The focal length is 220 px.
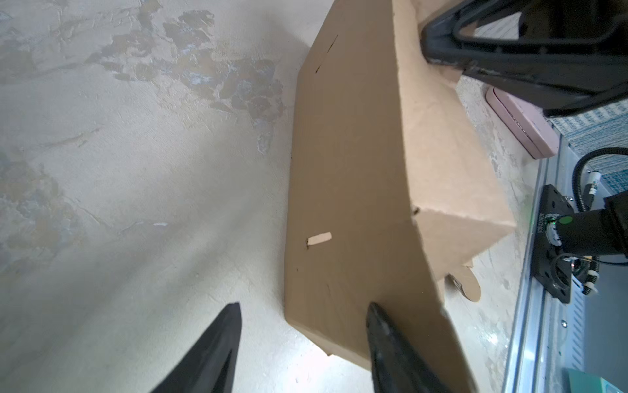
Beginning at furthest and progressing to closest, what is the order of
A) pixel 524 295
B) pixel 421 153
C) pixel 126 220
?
pixel 524 295 → pixel 126 220 → pixel 421 153

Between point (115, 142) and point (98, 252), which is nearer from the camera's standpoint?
point (98, 252)

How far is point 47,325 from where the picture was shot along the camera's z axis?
0.135 meters

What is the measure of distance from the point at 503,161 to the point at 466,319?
0.286 meters

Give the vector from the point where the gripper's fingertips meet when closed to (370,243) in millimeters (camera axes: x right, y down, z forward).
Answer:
(30, -28, 2)

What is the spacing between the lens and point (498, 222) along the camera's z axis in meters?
0.084

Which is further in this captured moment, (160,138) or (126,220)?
(160,138)

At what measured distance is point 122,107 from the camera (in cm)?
18.7

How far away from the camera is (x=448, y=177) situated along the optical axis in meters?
0.087

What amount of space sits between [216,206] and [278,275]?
0.256 feet

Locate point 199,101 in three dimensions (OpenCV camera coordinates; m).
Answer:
(-0.100, -0.081, 0.213)

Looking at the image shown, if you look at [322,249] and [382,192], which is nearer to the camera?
[382,192]

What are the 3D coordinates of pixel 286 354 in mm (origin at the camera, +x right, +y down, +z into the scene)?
(-14, 124, 177)

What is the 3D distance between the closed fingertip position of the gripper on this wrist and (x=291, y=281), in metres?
0.086

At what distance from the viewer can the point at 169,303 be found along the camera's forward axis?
0.524ft

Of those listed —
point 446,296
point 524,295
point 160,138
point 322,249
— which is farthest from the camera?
point 524,295

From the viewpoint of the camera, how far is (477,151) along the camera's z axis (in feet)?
0.335

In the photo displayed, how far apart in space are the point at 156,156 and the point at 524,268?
0.490m

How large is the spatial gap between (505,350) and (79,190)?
45.6 centimetres

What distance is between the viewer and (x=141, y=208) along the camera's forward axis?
0.559 ft

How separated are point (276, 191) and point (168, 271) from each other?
106 mm

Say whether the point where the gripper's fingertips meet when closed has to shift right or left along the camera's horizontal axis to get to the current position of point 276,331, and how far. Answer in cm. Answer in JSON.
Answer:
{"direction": "left", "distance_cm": 2.2}

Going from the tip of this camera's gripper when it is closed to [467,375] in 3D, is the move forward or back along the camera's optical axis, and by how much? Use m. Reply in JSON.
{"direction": "back", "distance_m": 0.033}

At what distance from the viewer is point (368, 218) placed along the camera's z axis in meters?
0.100

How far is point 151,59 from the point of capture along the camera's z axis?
8.19 inches

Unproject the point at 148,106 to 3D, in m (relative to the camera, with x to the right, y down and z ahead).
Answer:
(-0.138, -0.070, 0.194)

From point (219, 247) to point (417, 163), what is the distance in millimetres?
159
